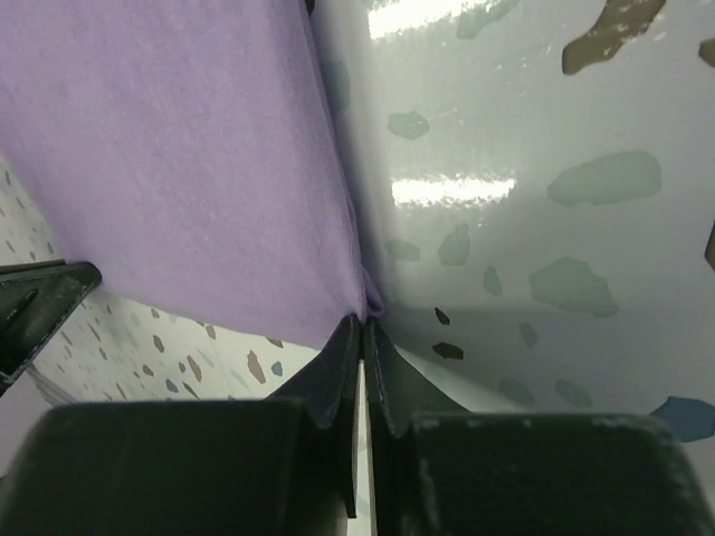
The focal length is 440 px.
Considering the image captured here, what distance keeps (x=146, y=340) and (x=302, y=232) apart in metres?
0.21

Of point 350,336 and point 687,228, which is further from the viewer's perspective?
point 350,336

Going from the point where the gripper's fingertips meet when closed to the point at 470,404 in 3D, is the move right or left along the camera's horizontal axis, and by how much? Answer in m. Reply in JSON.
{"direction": "right", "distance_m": 0.035}

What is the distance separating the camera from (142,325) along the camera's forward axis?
29.3 centimetres

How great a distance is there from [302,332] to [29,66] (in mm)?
174

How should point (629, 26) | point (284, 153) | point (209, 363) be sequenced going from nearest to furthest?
point (629, 26) < point (284, 153) < point (209, 363)

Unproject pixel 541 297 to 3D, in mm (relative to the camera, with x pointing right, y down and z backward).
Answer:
(44, 6, -109)

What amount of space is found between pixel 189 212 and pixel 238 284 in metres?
0.04

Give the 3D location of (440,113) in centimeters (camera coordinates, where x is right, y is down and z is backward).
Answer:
(1.8, -3.8, -10.3)

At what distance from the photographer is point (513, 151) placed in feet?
0.32

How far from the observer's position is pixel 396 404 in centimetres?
7.6

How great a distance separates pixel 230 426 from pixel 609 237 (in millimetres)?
89

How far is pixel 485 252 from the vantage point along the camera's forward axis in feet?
0.37

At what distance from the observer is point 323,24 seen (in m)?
0.11

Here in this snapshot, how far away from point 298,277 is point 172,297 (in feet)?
0.35

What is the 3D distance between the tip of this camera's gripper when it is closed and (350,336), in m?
0.03

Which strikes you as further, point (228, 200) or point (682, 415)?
point (228, 200)

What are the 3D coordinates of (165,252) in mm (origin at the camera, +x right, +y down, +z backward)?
(-95, -10, -208)

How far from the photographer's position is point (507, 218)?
0.346ft

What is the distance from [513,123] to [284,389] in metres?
0.07

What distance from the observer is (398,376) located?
0.303ft

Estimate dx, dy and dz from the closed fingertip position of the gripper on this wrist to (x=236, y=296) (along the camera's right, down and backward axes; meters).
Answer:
(-0.055, -0.009, -0.041)

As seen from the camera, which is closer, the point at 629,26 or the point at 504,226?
the point at 629,26

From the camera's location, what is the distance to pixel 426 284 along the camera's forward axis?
0.13 metres

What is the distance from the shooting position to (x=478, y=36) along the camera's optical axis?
9.1cm

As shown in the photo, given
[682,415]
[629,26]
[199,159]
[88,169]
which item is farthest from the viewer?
[88,169]

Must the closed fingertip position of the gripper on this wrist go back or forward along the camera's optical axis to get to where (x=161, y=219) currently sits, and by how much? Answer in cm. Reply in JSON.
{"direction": "forward", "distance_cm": 4.5}
